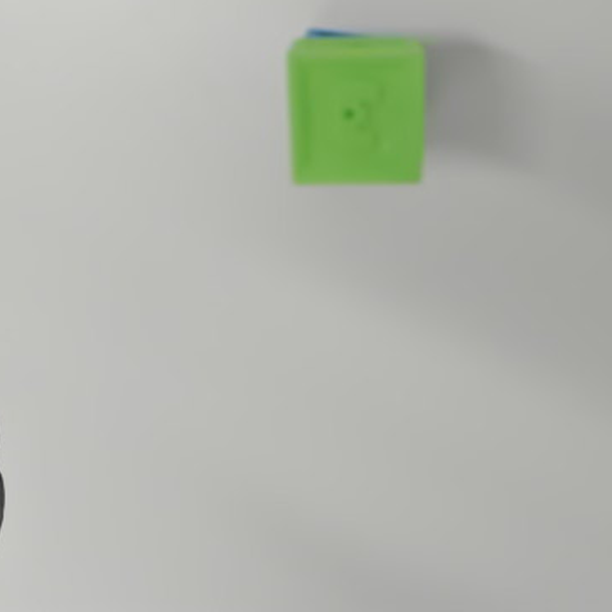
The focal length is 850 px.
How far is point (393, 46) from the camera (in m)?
0.366
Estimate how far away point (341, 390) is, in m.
0.497
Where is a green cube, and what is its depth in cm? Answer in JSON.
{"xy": [354, 85], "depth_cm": 34.4}
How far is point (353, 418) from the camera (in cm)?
50.2
